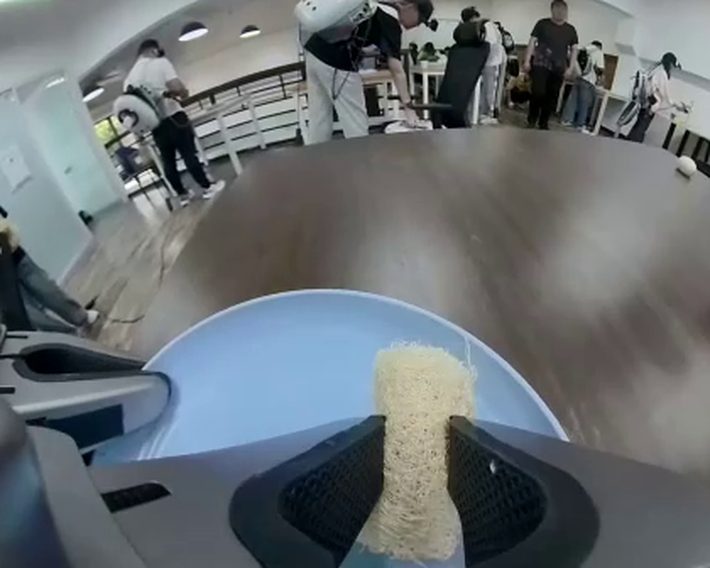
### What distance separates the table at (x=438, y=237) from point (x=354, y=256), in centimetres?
Looks like 8.1 centimetres.

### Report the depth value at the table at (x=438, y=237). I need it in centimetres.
22.8 centimetres, roughly.

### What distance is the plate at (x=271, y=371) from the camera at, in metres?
I'd estimate 0.158 metres.

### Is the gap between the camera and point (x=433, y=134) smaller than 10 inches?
no

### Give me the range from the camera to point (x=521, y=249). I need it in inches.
Roughly 7.8 inches.

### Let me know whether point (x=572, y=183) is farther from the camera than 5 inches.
yes

